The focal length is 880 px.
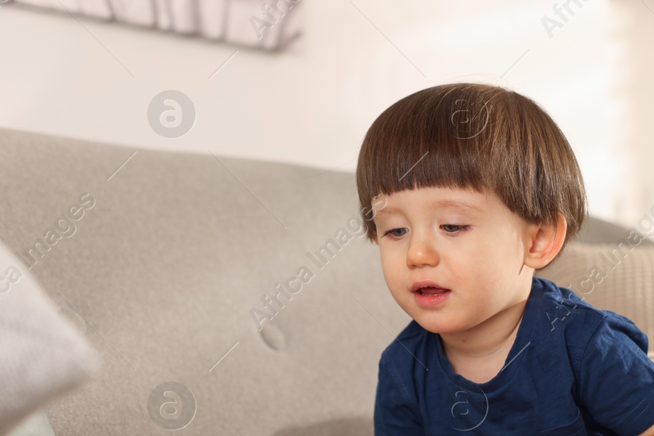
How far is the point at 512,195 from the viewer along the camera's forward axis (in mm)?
910

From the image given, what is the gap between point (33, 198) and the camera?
1.13m

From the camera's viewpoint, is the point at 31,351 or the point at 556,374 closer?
the point at 31,351

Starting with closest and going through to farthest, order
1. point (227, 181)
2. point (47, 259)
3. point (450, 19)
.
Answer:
1. point (47, 259)
2. point (227, 181)
3. point (450, 19)

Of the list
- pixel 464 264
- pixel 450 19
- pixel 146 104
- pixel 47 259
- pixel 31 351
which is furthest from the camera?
pixel 450 19

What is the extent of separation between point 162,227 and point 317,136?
0.98m

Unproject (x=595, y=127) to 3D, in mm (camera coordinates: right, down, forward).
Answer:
(823, -277, 2727)

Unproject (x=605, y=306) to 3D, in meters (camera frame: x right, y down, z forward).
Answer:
(0.42, 0.13, 1.31)

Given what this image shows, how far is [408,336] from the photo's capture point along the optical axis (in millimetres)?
1036

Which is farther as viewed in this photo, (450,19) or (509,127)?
(450,19)

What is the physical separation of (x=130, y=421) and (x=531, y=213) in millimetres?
530

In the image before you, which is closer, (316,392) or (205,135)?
(316,392)

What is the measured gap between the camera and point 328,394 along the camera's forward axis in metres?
1.21

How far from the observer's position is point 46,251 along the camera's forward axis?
43.4 inches

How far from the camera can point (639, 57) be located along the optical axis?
327 centimetres

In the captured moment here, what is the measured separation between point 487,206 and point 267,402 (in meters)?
0.43

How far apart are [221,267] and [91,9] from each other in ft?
2.72

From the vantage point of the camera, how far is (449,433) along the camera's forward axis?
98 centimetres

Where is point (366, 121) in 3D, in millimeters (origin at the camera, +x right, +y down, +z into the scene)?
(100, -246, 2264)

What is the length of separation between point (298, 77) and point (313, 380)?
1082 millimetres

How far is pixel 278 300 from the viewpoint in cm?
126

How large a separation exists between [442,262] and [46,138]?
2.10 feet

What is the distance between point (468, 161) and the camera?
89 centimetres
